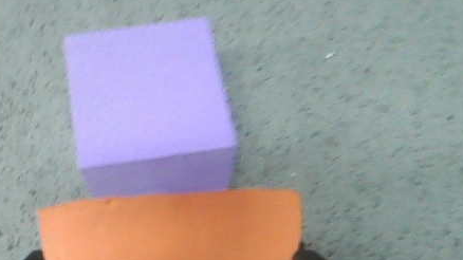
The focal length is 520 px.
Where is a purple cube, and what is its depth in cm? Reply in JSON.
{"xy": [154, 131], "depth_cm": 19.6}
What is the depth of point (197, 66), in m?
0.207
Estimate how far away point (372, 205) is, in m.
0.244
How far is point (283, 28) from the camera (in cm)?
28.3
